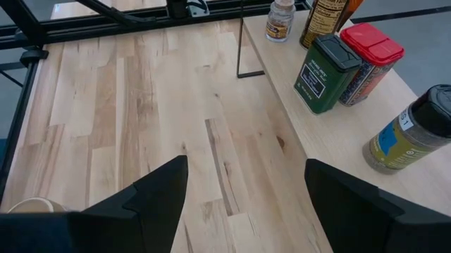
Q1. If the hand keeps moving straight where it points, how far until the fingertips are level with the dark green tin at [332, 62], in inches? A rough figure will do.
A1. 6

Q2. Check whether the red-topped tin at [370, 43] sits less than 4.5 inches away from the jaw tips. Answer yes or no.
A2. no

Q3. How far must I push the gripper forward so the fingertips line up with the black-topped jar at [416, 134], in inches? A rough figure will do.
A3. 4

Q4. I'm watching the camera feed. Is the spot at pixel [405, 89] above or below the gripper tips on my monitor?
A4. above

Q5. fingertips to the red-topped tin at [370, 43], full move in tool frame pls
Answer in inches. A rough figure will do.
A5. 6 to the right, 2 up, 7 forward

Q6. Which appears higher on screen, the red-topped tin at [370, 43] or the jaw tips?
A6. the red-topped tin at [370, 43]

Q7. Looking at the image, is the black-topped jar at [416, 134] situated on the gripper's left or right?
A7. right

